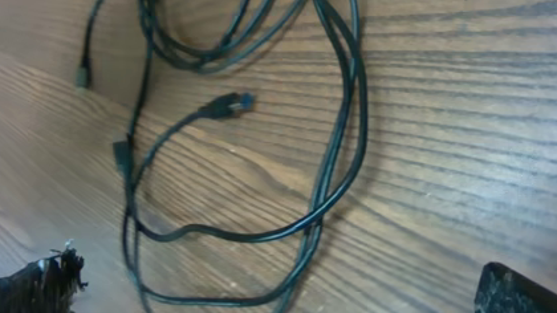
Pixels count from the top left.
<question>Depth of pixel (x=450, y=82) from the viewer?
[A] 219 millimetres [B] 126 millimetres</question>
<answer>[A]</answer>
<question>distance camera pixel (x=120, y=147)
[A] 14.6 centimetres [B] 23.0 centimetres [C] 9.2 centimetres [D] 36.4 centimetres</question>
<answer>[D]</answer>
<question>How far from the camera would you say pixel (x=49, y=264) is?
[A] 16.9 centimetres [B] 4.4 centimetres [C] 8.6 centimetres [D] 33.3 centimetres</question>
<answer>[C]</answer>
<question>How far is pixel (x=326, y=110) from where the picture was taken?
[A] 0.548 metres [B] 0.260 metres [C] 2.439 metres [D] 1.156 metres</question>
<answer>[B]</answer>
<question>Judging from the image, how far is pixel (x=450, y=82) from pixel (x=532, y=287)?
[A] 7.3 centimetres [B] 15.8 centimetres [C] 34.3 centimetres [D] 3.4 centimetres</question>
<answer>[B]</answer>
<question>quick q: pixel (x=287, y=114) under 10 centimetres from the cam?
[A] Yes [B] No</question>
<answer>[B]</answer>
